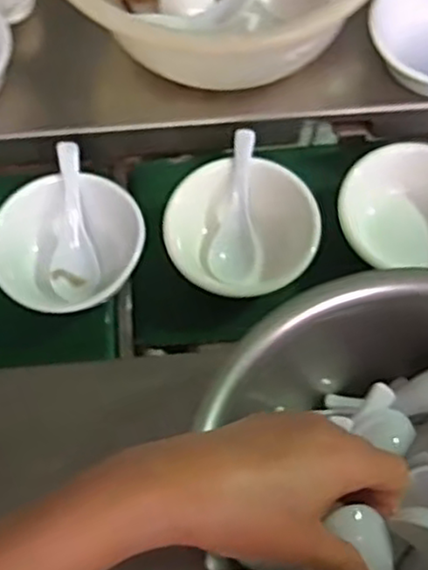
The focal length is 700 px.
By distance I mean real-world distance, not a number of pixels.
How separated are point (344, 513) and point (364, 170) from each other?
0.294 meters

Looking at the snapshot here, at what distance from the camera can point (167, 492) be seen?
0.262m

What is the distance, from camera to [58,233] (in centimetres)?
57.2

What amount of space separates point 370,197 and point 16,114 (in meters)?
0.303

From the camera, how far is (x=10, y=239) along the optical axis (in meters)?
0.538

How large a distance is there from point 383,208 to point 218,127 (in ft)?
0.528

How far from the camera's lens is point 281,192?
0.546 m

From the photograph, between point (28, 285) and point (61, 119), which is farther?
point (61, 119)

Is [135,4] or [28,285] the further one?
[135,4]

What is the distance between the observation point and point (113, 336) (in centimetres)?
55.7

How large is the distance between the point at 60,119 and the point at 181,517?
443 mm

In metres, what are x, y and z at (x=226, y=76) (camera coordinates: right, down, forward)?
(0.011, -0.154, 0.554)

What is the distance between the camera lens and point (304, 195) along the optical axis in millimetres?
538

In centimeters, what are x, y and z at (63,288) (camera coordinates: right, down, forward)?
(-11.3, 0.5, 54.7)

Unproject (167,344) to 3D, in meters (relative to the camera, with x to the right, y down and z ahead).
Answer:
(-0.035, 0.047, 0.547)

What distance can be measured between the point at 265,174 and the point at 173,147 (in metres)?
0.106

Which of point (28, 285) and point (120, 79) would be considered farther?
point (120, 79)

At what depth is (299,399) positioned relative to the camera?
46.4cm

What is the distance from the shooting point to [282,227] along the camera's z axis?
545 millimetres

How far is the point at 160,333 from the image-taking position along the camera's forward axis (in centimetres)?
55.1

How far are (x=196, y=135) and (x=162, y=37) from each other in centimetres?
11.3
